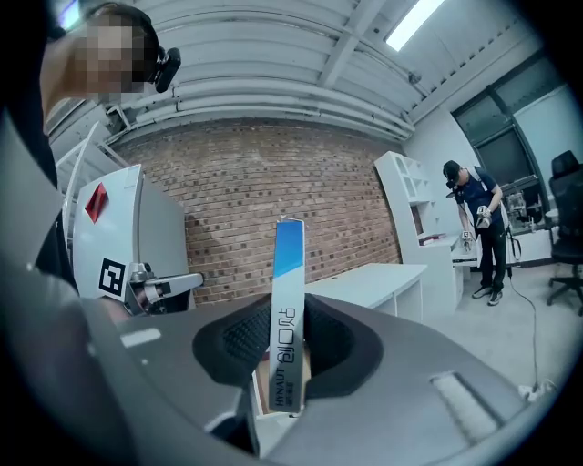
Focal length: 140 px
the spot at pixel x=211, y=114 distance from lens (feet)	3.7
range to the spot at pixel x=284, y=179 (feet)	4.1
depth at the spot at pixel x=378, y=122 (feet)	5.1
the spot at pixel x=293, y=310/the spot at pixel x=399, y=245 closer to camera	spot at pixel x=293, y=310
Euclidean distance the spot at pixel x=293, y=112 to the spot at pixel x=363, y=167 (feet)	3.7
